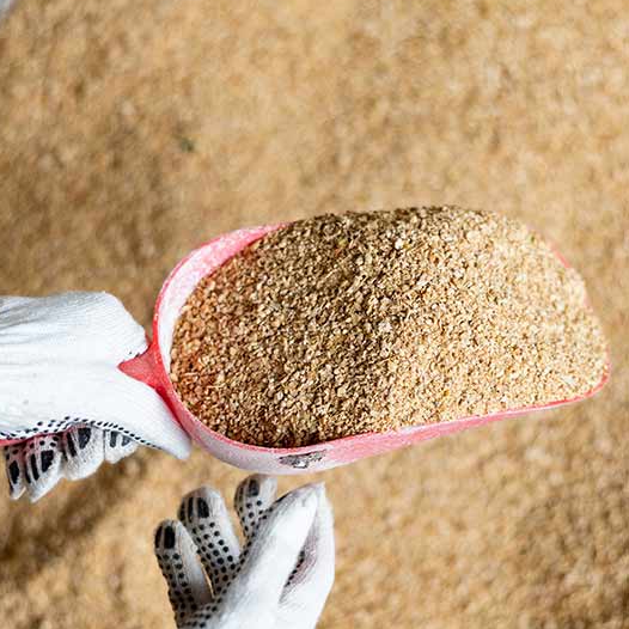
> The red plastic scoop at (254, 453) vs point (37, 511): is the first one nearer the camera? (Y/N)
Y
> Given 23 inches, is point (294, 334) nearer the camera than that? (Y/N)
N
> Which is the more distant of point (318, 197) and point (494, 262)?
Point (318, 197)
> Find the distance between the pile of soybean meal at (383, 329) and the camera.
35.1 inches
> I'd like the distance from the camera to the white knit glove at (240, 599).
34.4 inches
